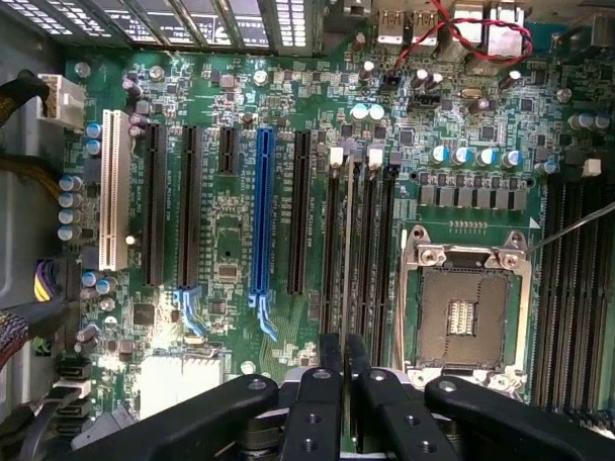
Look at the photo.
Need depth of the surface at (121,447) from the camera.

76 millimetres, roughly.

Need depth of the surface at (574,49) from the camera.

213 millimetres, roughly.

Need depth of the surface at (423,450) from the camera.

75 millimetres, roughly.

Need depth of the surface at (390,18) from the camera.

203 millimetres, roughly.

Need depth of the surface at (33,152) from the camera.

209 millimetres, roughly.

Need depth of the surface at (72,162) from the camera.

222 millimetres, roughly.

